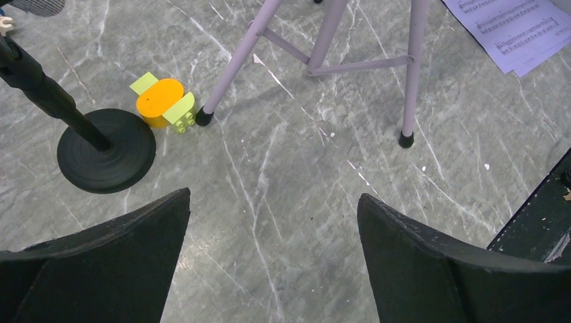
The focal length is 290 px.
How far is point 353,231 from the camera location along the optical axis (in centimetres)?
37.7

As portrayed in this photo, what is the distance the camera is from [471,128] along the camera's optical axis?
1.499ft

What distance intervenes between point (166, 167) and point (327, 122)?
22.9cm

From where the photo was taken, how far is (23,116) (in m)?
0.363

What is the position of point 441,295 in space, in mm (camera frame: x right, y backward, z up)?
(39, -71, -33)

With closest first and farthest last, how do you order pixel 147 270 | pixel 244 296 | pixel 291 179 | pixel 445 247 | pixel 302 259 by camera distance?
pixel 445 247, pixel 147 270, pixel 244 296, pixel 302 259, pixel 291 179

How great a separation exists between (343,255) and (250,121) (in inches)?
8.54

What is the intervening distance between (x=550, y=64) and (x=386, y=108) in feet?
1.172

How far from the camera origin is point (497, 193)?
0.426m

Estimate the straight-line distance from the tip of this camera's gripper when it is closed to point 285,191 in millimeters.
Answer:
233

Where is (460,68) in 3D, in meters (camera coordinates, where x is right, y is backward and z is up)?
(0.302, -0.495, 0.162)

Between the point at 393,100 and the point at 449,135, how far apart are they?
0.333 ft

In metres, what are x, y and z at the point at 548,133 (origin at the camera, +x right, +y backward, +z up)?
(0.437, -0.477, 0.049)

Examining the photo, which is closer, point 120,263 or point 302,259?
point 120,263

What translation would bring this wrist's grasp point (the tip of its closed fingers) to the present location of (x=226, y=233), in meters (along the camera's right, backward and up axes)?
(-0.065, -0.204, -0.068)

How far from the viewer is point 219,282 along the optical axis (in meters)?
0.335

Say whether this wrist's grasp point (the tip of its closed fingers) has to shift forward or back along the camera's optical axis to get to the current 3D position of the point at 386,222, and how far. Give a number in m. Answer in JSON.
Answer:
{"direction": "back", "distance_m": 0.041}

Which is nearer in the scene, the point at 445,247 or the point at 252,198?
the point at 445,247

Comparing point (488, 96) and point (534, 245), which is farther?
point (488, 96)

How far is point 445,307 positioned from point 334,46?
0.462 metres

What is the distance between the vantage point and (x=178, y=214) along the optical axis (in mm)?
133

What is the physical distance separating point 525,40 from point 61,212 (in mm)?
792

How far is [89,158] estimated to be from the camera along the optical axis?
34.0 centimetres

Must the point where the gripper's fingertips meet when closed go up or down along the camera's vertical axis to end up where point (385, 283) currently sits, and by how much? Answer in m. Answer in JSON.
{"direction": "down", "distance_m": 0.028}

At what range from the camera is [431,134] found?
0.443 metres

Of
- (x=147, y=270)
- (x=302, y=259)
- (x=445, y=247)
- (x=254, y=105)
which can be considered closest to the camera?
(x=445, y=247)

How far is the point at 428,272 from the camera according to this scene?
0.078m
